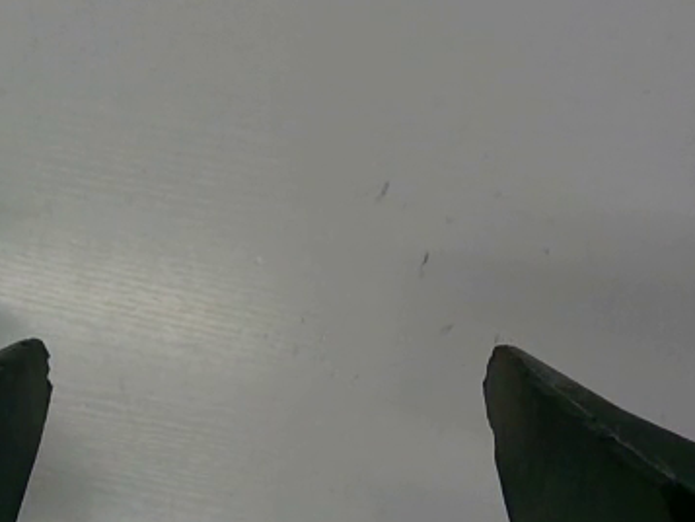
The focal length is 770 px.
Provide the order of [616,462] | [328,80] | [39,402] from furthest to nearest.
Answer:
1. [328,80]
2. [39,402]
3. [616,462]

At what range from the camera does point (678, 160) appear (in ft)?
1.074

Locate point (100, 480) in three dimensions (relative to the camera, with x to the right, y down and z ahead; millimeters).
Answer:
(-107, 94, 322)

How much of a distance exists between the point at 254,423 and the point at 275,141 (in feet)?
0.412

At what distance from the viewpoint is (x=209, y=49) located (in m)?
0.359

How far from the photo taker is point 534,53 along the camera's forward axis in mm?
343

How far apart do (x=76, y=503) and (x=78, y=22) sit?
22.8cm

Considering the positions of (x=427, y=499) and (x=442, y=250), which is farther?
(x=442, y=250)

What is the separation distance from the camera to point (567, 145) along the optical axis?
13.11 inches

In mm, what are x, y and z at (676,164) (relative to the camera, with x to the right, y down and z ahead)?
(136, -40, 327)

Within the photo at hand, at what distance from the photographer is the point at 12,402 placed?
0.128 meters

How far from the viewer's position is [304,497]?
312 mm

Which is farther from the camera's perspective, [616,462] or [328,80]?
[328,80]

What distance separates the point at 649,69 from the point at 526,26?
0.055 meters

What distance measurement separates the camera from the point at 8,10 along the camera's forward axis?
37.5 centimetres

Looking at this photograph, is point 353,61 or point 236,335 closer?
point 236,335

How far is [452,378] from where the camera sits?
1.040ft

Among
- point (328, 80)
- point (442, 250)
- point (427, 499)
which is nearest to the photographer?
point (427, 499)

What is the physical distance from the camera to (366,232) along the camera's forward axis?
0.333 m

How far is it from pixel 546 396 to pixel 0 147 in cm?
32.2

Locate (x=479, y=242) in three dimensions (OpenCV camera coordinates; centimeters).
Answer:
(5.5, -0.8, 32.8)

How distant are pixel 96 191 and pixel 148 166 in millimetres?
27

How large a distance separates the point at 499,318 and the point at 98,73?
0.721 ft
